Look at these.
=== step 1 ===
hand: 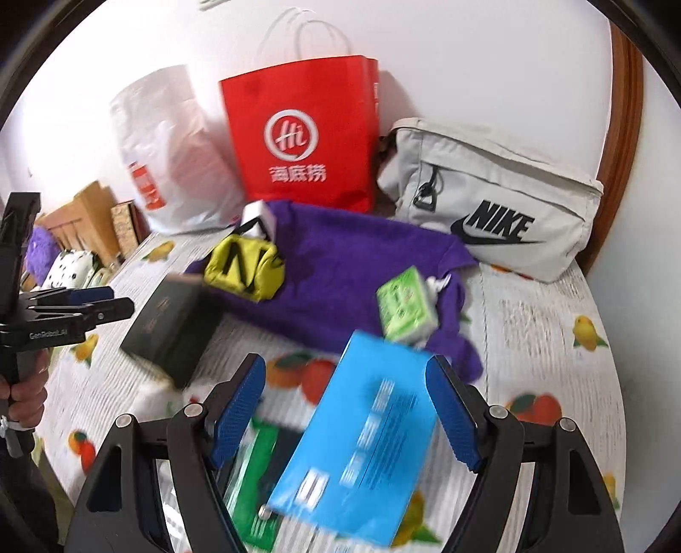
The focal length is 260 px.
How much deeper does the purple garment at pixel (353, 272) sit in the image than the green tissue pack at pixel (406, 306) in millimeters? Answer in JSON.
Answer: {"answer_mm": 96}
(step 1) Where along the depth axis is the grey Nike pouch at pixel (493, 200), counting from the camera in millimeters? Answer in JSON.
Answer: {"answer_mm": 288}
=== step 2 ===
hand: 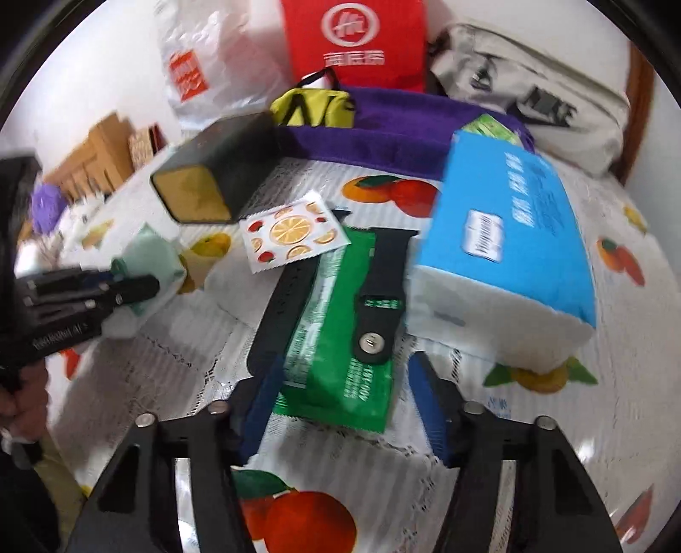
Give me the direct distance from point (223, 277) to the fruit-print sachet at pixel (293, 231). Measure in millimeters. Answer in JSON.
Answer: {"answer_mm": 58}
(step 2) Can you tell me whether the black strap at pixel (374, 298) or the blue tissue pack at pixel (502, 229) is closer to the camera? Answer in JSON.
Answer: {"answer": "blue tissue pack"}
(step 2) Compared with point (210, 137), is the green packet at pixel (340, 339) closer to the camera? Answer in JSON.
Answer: {"answer": true}
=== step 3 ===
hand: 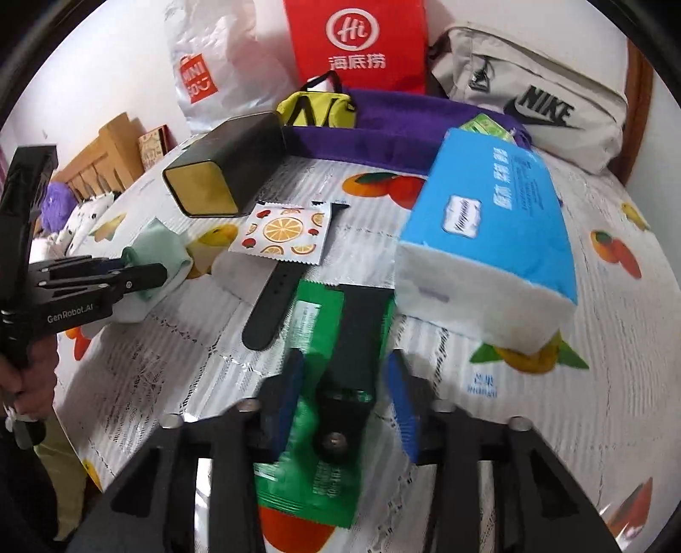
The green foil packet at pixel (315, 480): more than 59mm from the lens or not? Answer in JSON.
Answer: {"answer": true}
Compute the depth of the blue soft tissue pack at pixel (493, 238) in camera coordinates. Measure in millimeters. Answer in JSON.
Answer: {"answer_mm": 97}
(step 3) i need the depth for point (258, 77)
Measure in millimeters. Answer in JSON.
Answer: {"answer_mm": 329}
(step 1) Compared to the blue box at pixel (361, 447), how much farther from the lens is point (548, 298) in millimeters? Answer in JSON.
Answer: {"answer_mm": 151}
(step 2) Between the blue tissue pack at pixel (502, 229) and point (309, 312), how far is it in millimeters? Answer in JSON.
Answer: {"answer_mm": 102}
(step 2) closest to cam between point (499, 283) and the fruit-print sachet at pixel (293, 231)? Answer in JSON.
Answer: {"answer": "point (499, 283)"}
